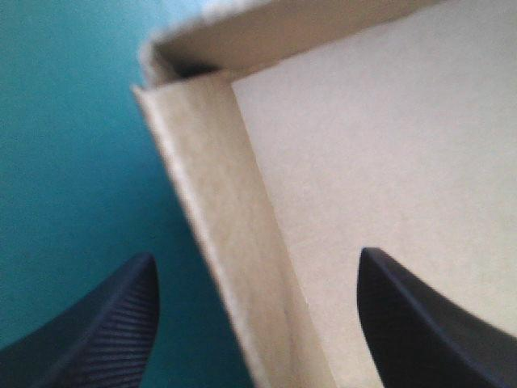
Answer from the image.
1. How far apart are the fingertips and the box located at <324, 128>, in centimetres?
8.9 centimetres
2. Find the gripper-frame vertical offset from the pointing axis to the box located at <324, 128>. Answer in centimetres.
up 2.6 centimetres
